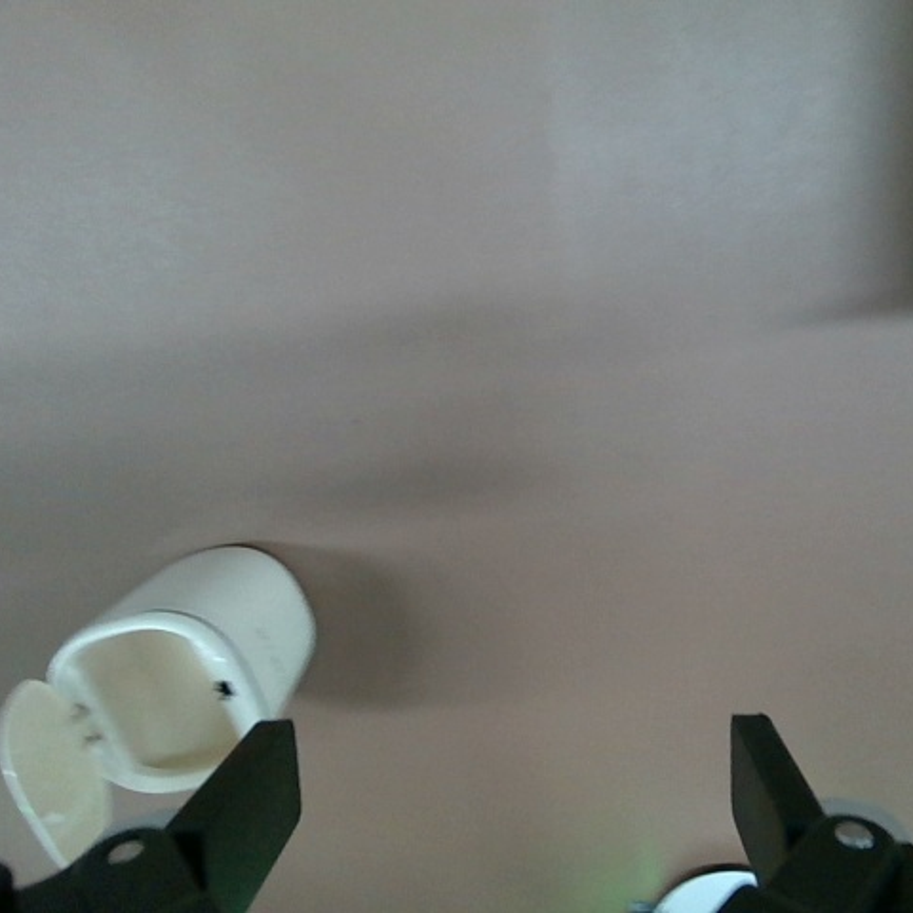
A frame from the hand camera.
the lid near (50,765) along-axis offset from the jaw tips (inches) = 11
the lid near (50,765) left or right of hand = left
